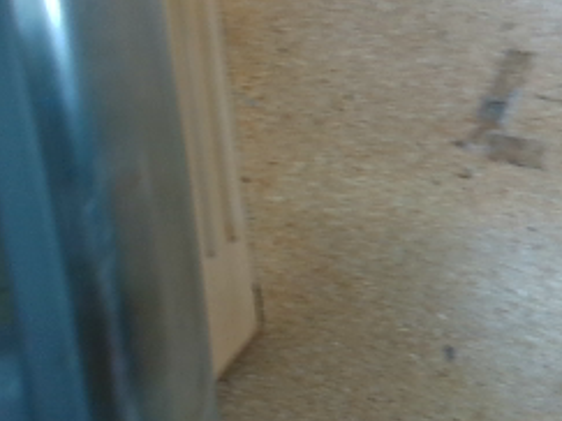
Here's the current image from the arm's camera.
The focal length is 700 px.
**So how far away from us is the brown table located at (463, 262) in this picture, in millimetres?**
289 mm.

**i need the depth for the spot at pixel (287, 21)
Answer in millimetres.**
290 mm.

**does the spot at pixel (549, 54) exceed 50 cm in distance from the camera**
Nope.

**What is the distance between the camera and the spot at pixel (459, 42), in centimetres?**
27.4 cm.

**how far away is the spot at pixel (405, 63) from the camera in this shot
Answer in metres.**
0.281 m.

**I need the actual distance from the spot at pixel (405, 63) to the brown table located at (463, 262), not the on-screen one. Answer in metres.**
0.085 m.

